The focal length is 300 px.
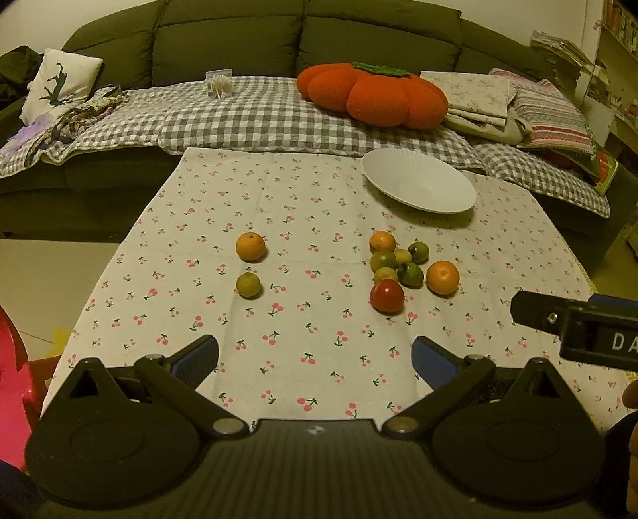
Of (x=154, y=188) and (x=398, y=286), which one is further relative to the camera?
(x=154, y=188)

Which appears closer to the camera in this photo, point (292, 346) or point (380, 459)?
point (380, 459)

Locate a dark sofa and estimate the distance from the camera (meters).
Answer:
(239,43), 0.808 meters

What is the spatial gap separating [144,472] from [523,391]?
97mm

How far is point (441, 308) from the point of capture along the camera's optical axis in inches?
12.81

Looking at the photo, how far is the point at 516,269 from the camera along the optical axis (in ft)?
1.269

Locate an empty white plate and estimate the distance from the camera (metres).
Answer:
(419,181), 0.522 metres

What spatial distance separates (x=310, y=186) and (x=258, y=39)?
2.506 feet

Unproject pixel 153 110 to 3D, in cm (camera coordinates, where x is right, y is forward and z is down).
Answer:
(-41.4, 60.0, -40.2)

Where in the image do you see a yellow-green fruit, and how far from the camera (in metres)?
(247,284), 0.311 metres

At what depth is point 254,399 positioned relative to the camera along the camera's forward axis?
242 millimetres

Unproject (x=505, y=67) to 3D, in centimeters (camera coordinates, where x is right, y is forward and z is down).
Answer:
(76.1, 80.1, -80.5)

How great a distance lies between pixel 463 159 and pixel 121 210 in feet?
2.815

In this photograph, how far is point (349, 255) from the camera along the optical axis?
0.376m

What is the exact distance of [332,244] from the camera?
0.392 meters

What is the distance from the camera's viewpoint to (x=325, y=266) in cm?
36.1

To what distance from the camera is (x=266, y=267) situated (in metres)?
0.354

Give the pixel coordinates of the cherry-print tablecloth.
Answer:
[302, 199]

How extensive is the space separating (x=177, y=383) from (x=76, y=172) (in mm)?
809

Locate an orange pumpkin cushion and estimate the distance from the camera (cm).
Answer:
(373, 95), 51.0 cm

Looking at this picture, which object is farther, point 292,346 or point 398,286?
point 398,286

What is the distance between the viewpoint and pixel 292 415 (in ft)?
0.770
